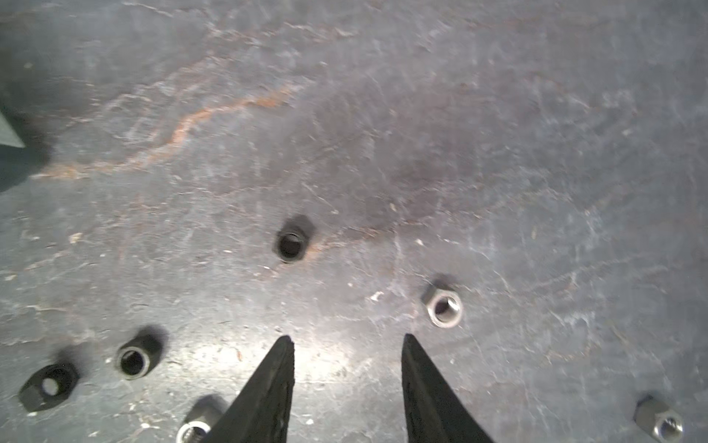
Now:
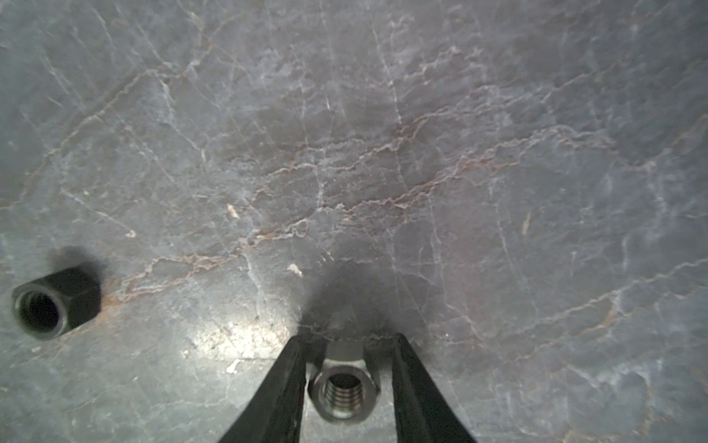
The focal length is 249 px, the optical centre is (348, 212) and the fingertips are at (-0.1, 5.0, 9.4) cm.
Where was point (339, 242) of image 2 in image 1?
[444, 230]
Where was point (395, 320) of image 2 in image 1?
[467, 277]
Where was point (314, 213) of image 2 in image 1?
[434, 214]
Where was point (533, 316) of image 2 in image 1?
[535, 281]
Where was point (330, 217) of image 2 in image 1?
[442, 217]
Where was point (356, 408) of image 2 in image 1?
[450, 318]
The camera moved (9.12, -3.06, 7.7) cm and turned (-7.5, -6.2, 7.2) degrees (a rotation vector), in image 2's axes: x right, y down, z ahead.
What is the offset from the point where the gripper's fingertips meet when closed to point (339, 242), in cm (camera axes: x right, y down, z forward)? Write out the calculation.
Match in image 1: (444, 230)
Lens distortion: small
With the camera's turn undone = (444, 230) rotated by (7.5, 6.2, -7.2) degrees = (476, 183)
Disparity in x = 476 − 339 = 137 px
Pixels from centre = 476 − 348 = 128 px
Depth = (focal length × move right − pixels from centre × move ahead) / disparity = (249 × 9.12 − 128 × 7.7) / 137 = (2270.88 − 985.6) / 137 = 1285.28 / 137 = 9.4 cm
Right of the camera = (x − centre x) × depth / focal length = (339 − 348) × 9.4 / 249 = -0.3 cm
Down from the camera = (y − centre y) × depth / focal length = (242 − 212) × 9.4 / 249 = 1.1 cm
Offset = (right, down, depth) − fingertips = (-0.3, 1.1, 9.4) − (-0.1, 5.0, 9.4) = (-0.2, -3.9, 0.0) cm
Is that point where the fingertips would close? no
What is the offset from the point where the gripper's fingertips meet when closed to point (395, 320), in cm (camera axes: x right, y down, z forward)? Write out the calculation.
Match in image 1: (467, 277)
Lens distortion: small
With the camera's turn undone = (467, 277) rotated by (7.5, 6.2, -7.2) degrees = (505, 229)
Disparity in x = 505 − 395 = 110 px
Pixels from centre = 505 − 348 = 157 px
Depth = (focal length × move right − pixels from centre × move ahead) / disparity = (249 × 9.12 − 157 × 7.7) / 110 = (2270.88 − 1208.9) / 110 = 1061.98 / 110 = 9.7 cm
Right of the camera ≈ 1.9 cm
Down from the camera ≈ 4.0 cm
Offset = (right, down, depth) − fingertips = (1.9, 4.0, 9.7) − (-0.1, 5.0, 9.4) = (2.0, -1.0, 0.3) cm
Is that point where the fingertips would close? maybe
